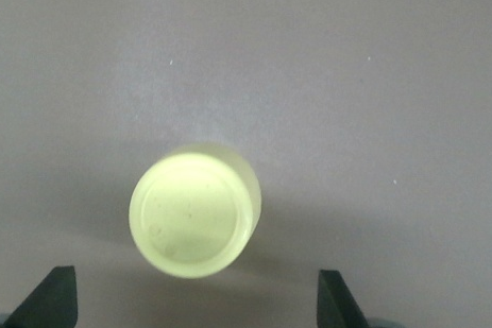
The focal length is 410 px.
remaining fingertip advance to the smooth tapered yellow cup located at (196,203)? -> Approximately 2.0 cm.
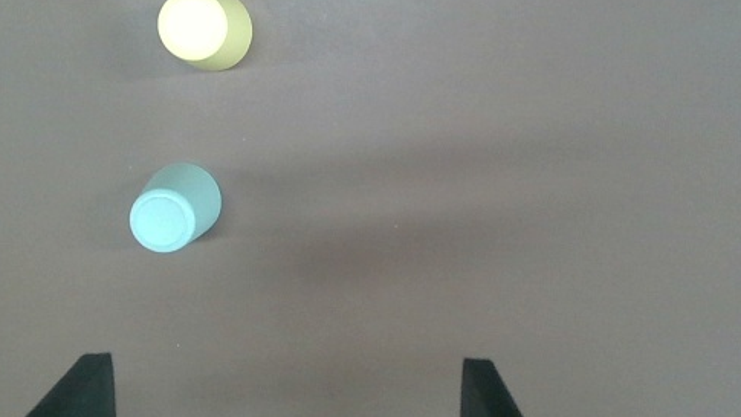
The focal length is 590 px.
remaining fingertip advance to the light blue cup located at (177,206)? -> Approximately 33.6 cm.
